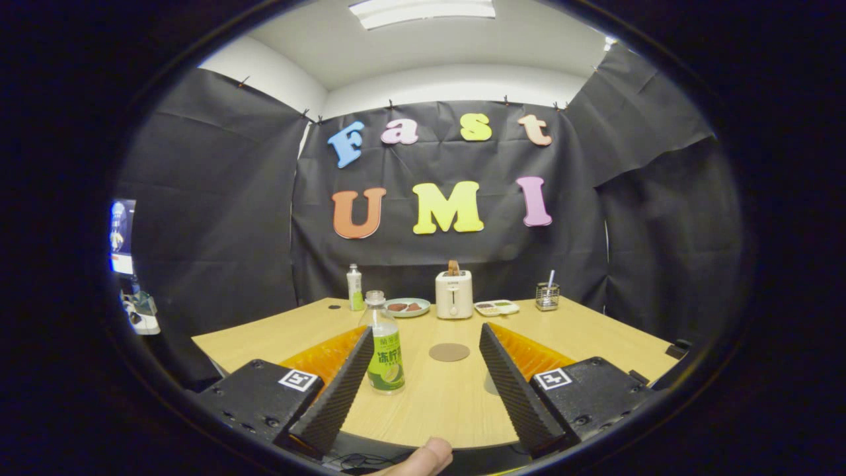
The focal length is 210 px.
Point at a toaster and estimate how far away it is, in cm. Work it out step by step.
Location: (454, 295)
Opposite edges: (435, 291), (472, 289)
Size in pixels = sqrt((472 - 435)^2 + (291 - 289)^2) = 37 px
Actual size ≈ 12.8 cm
Distance = focal length * actual size / size in pixels = 210 * 12.8 / 37 = 72.6 cm
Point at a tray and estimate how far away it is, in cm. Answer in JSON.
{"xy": [497, 307], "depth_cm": 74.4}
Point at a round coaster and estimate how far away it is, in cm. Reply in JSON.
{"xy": [449, 352], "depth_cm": 44.1}
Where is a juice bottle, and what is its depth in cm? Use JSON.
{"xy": [385, 348], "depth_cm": 26.4}
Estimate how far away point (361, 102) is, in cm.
126.8
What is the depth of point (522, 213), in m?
1.00
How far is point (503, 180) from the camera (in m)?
1.05
